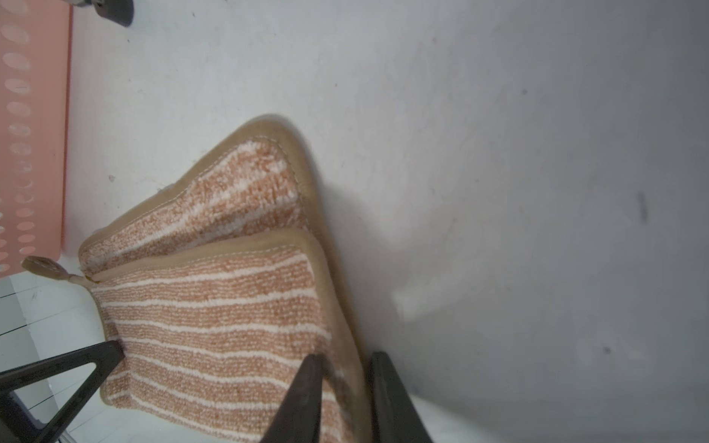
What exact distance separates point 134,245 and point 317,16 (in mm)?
158

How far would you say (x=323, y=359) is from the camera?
0.294 ft

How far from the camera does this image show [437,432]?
0.092 metres

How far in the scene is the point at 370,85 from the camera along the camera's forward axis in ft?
0.253

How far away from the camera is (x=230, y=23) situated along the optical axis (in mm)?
95

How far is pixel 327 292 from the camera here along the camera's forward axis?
0.287 feet

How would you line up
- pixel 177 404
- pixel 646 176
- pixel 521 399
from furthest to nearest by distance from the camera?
pixel 177 404, pixel 521 399, pixel 646 176

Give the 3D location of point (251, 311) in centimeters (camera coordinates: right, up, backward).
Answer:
(-4.4, -3.6, -10.8)

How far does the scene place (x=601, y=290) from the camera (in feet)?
0.206

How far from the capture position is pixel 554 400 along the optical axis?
0.073 metres

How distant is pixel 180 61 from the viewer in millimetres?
112

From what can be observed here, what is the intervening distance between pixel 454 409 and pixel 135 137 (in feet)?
0.643

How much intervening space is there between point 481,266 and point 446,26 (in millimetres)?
61

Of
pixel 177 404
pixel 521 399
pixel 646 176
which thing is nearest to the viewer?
pixel 646 176

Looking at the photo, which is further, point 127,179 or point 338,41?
point 127,179

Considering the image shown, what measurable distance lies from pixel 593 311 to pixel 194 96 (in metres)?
0.157

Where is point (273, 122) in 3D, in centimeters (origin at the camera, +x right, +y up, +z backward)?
(-3.0, 3.4, -9.3)

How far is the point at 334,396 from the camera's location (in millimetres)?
88

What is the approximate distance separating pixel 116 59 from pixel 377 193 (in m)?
0.164

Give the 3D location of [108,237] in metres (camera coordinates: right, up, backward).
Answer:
(-0.166, -0.010, -0.166)

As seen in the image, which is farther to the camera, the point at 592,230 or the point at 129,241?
the point at 129,241

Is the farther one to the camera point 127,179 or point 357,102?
point 127,179

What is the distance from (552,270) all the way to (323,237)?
0.068 metres
